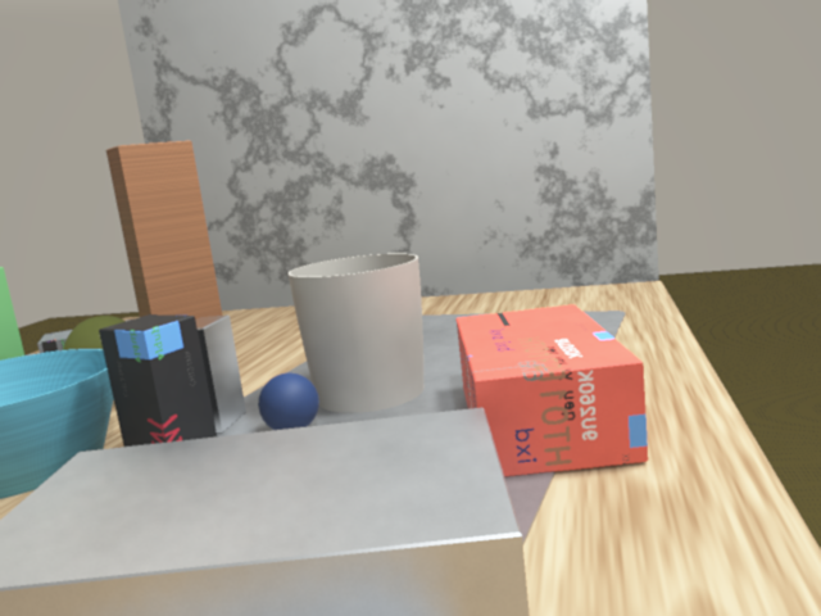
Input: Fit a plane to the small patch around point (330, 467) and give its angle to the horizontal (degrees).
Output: around 0 degrees
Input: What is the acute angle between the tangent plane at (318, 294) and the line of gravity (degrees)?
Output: around 2 degrees
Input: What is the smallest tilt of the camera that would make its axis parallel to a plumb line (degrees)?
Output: around 78 degrees
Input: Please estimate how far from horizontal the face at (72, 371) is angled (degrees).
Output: around 73 degrees
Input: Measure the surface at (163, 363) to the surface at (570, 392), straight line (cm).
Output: around 23.0 cm
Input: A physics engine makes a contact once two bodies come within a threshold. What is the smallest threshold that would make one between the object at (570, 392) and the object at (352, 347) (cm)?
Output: around 2.6 cm
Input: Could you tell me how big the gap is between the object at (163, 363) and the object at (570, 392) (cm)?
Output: around 16.0 cm
